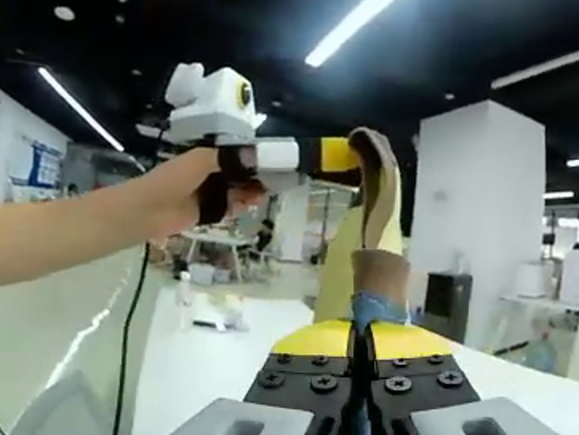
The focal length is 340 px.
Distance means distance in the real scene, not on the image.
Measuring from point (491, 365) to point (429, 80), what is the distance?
2.870 metres

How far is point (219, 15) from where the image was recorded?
2.595 meters

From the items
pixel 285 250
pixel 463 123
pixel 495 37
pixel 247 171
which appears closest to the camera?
pixel 247 171

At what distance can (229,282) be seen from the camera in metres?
5.555

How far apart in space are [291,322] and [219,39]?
275.4 centimetres

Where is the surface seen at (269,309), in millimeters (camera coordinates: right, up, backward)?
(-113, -464, -1674)

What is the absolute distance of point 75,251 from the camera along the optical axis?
0.230 m

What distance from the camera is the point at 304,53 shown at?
301.1 centimetres

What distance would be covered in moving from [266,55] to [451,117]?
2.055m

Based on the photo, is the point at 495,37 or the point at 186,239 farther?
the point at 186,239

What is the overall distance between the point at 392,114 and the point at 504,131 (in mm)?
1526

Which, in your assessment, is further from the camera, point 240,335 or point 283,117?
point 283,117

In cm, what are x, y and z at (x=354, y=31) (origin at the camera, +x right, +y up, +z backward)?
(41.5, 130.7, -209.2)

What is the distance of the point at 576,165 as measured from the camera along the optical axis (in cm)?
408.9

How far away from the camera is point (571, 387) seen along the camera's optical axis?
2.162 feet

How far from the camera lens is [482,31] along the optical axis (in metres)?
2.039

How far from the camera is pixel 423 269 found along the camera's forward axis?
326.0cm

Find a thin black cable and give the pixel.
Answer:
(123, 365)
